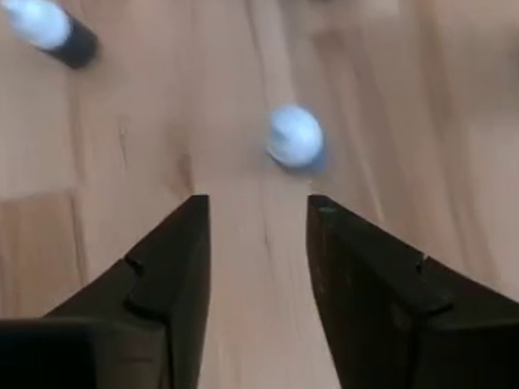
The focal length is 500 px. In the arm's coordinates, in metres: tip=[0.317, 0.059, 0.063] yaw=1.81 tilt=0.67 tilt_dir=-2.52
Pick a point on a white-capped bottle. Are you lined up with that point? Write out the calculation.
White-capped bottle: pixel (295, 136)
Spot straight below the gripper: (297, 230)
Error right in the picture ≈ 0.005 m
Error up in the picture ≈ 0.025 m
Picture right, in the arm's axes = (cos(yaw), sin(yaw)) = (cos(1.81), sin(1.81)) = (-0.237, 0.972)
Picture up, in the arm's axes = (-sin(yaw), cos(yaw)) = (-0.972, -0.237)
Move = error right × picture right + error up × picture up = 0.005 × (-0.237, 0.972) + 0.025 × (-0.972, -0.237) = (-0.025, -0.001) m
Goal = tip + move = (0.317, 0.059) + (-0.025, -0.001) = (0.292, 0.058) m
Length of the move = √((-0.025)² + (-0.001)²) = 0.025 m
Lined up (within 0.02 m)? 0.025 ≥ 0.02, so no
